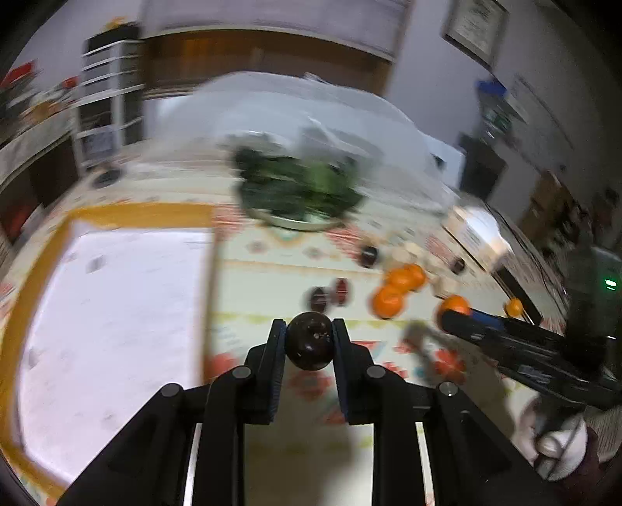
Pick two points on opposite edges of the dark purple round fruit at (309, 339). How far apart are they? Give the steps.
Physical size ~ 3.2 cm
Endpoints: (309, 311), (309, 371)
Size in the image = 371 - 311 = 60 px
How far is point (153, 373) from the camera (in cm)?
15.2
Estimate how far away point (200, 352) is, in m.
0.178
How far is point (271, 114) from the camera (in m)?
0.459
